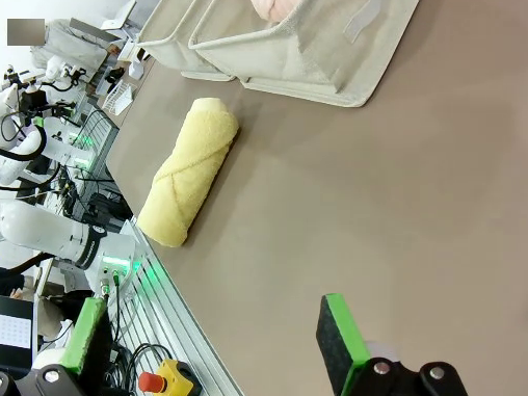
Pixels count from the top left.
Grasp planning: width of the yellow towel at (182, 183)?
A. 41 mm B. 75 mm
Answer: B.
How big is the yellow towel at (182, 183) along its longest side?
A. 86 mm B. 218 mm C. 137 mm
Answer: B.
